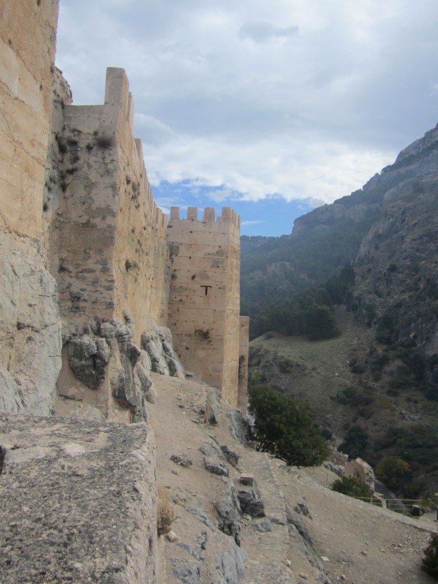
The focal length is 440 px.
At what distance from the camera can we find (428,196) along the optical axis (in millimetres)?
72327

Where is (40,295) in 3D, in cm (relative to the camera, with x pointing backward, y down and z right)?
(-430, 4, -177)

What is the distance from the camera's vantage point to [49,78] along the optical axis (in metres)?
4.65

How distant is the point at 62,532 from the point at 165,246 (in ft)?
46.0

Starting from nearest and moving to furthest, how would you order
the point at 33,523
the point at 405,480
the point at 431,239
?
the point at 33,523 < the point at 405,480 < the point at 431,239

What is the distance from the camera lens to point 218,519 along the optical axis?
21.6 ft

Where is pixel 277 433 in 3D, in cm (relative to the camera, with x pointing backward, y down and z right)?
(-1719, 553, 227)

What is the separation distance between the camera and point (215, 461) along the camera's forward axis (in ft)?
27.9

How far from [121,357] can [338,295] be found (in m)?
63.0

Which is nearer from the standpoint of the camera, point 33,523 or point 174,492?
point 33,523

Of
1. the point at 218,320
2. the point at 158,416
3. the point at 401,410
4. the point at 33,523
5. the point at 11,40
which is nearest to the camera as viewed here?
the point at 33,523

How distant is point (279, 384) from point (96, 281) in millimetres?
44880

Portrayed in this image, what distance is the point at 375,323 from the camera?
57.5 meters

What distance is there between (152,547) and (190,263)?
14.4 m

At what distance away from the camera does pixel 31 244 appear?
430 cm

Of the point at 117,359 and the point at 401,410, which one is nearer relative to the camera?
the point at 117,359

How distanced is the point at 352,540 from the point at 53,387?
392 inches

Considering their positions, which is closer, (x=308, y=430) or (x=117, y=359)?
(x=117, y=359)

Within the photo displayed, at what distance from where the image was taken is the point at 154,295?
44.2 feet

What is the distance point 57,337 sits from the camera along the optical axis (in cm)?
476

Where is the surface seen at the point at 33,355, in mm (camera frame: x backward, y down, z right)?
(-4231, 610, -1795)

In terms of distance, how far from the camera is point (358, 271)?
236 ft

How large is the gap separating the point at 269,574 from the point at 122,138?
7.28 m
